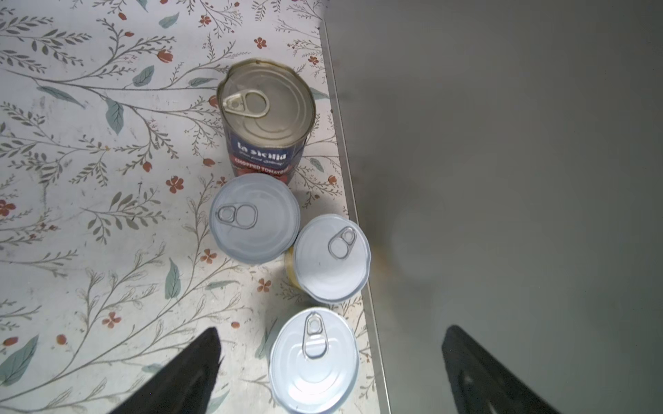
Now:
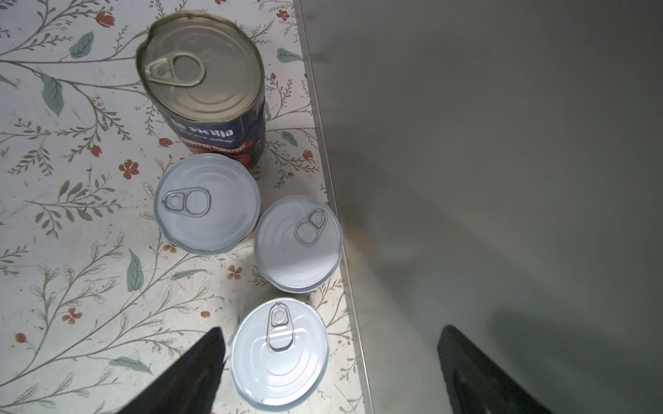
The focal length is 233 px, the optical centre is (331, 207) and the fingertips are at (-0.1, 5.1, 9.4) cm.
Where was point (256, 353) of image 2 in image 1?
[293, 360]
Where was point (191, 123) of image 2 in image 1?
[255, 147]
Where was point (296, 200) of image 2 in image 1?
[330, 218]
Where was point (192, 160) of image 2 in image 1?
[242, 178]
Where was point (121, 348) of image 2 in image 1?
[154, 354]
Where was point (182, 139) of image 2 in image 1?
[235, 160]
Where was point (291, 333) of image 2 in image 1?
[325, 342]
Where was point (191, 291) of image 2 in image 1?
[223, 301]
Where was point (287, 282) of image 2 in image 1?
[320, 293]
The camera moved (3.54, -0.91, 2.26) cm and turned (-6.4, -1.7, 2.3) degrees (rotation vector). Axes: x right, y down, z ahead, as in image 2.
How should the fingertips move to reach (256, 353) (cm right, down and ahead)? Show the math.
Same point in image 1: (293, 360)
Lens distortion: small
Without the rotation = (293, 360) rotated by (6.4, 1.7, -2.3) degrees = (307, 326)
Parallax in x = 307 - 256 = 51 px
Pixels from centre = 307 - 331 = -24 px
Depth = (focal length × move right - pixels from centre × move ahead) / parallax = (233 × 3.54 - (-24) × 2.26) / 51 = (824.82 - (-54.24)) / 51 = 879.06 / 51 = 17.2 cm
Right of the camera ≈ -5.6 cm
Down from the camera ≈ 10.1 cm
Offset = (right, down, depth) - fingertips = (-5.6, 10.1, 17.2) - (-0.1, 5.1, 9.4) = (-5.5, 5.0, 7.8) cm
Between the fingers? no
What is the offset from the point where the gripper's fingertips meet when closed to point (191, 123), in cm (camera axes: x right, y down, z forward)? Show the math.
Same point in image 1: (255, 147)
Lens distortion: small
Without the rotation = (255, 147) rotated by (6.4, 1.7, -2.3) degrees = (257, 122)
Parallax in x = 257 - 191 = 66 px
Pixels from centre = 257 - 331 = -74 px
Depth = (focal length × move right - pixels from centre × move ahead) / parallax = (233 × 3.54 - (-74) × 2.26) / 66 = (824.82 - (-167.24)) / 66 = 992.06 / 66 = 15.0 cm
Right of the camera ≈ -9.1 cm
Down from the camera ≈ -5.1 cm
Offset = (right, down, depth) - fingertips = (-9.1, -5.1, 15.0) - (-0.1, 5.1, 9.4) = (-9.0, -10.2, 5.6) cm
Between the fingers? no
